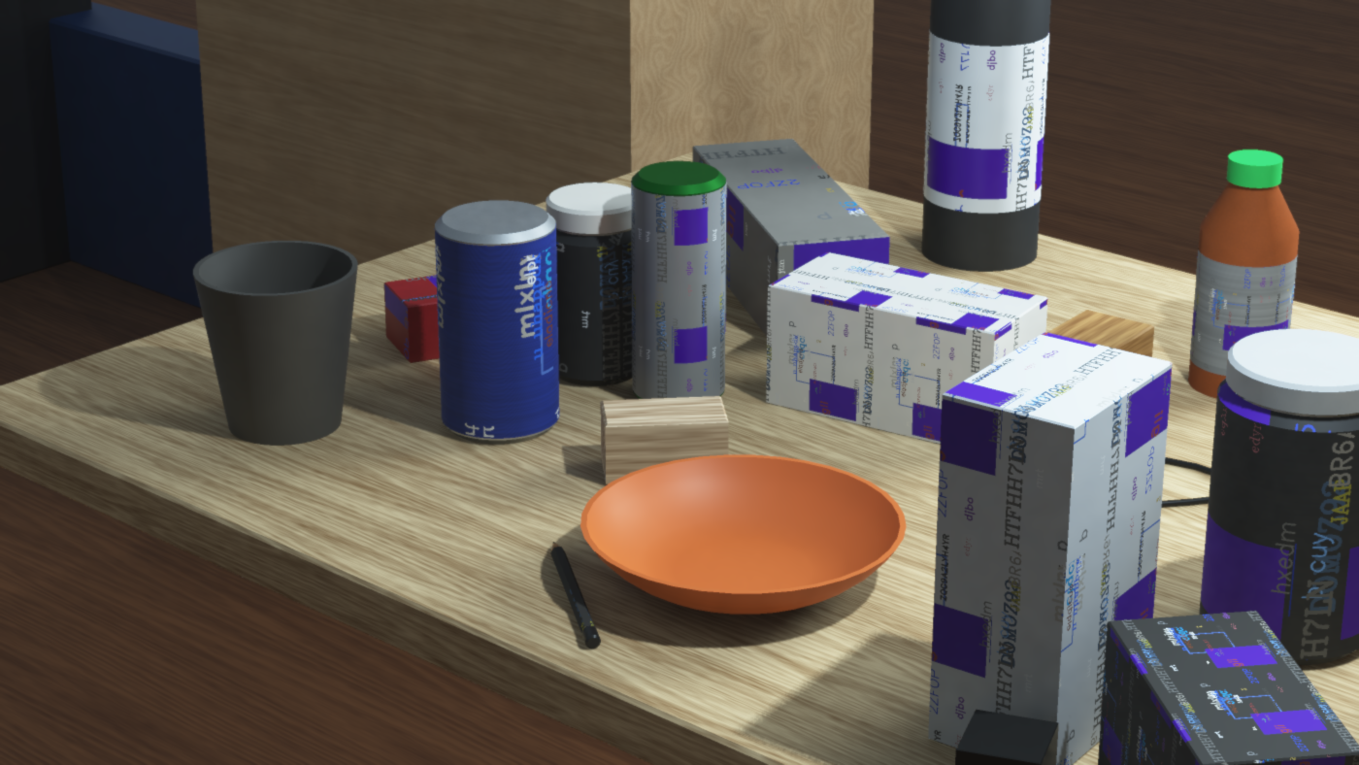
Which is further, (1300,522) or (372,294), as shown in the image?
(372,294)

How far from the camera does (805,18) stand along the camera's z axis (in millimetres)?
2479

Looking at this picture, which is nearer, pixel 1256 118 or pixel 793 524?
pixel 793 524

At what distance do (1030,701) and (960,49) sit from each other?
0.65 m

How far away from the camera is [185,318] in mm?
3356

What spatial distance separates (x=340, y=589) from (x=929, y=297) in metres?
0.37

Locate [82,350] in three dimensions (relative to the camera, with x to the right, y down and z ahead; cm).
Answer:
(-72.5, -3.8, 325.5)

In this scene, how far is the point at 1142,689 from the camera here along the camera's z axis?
108.4cm

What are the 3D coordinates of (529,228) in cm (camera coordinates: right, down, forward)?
(-8.1, -8.3, 144.1)

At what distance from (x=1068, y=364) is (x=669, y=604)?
257mm

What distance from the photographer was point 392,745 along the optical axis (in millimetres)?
2376

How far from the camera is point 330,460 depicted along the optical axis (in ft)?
4.78

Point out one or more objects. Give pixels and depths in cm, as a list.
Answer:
- jar (593, 282): 152.6 cm
- bottle (1242, 266): 150.5 cm

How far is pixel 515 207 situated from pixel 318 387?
146 mm

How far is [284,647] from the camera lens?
2547mm

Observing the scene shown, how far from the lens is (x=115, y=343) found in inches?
129.08

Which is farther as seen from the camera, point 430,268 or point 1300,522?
point 430,268

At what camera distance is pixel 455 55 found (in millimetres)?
2458
